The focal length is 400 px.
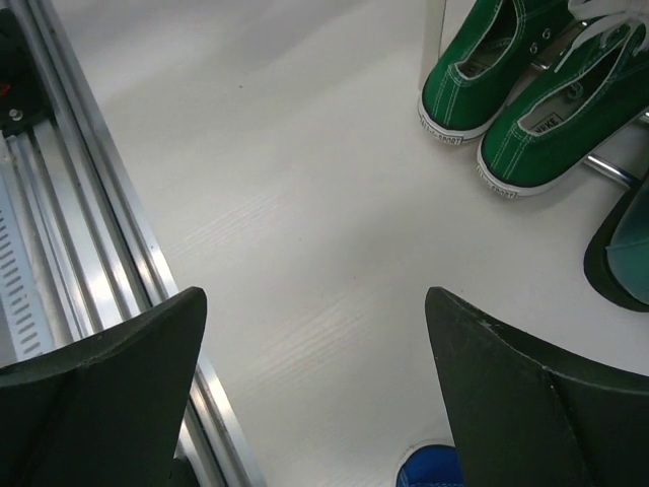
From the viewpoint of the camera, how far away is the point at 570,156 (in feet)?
0.930

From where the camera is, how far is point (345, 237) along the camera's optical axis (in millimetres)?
360

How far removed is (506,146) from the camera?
27.2 centimetres

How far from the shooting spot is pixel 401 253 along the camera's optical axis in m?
0.348

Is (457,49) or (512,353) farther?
(457,49)

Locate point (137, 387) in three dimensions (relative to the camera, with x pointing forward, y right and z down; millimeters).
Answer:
(94, -45, 33)

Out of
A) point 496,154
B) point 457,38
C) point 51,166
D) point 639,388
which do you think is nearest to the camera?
point 639,388

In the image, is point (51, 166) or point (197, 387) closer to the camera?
point (197, 387)

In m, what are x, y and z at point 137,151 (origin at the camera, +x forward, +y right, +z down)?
(0.428, -0.203, -0.103)

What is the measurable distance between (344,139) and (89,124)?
29.7 centimetres

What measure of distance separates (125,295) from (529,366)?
38.0 cm

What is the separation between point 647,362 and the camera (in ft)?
0.964

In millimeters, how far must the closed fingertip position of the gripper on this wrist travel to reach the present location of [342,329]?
195

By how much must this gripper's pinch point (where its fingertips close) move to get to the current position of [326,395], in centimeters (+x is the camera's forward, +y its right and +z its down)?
(17.5, 0.5, 10.1)

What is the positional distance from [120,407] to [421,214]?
30.6 cm

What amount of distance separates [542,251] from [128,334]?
32.7cm

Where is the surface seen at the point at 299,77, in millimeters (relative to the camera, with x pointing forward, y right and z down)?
(421, -26, -180)

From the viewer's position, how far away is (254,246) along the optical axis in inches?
14.66

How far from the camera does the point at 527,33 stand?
0.951 feet

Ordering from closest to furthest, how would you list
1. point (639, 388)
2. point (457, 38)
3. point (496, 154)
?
point (639, 388)
point (496, 154)
point (457, 38)

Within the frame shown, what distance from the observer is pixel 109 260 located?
1.294 feet

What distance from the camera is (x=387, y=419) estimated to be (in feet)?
1.020

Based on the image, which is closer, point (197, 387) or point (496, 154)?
point (496, 154)

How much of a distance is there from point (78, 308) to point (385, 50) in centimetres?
40.5

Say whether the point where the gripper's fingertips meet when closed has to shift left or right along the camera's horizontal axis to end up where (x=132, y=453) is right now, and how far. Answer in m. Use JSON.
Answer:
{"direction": "left", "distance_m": 0.041}

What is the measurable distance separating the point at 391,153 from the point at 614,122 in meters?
0.173

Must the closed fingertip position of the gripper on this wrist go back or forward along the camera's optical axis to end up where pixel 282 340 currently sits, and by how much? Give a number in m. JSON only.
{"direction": "forward", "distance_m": 0.193}
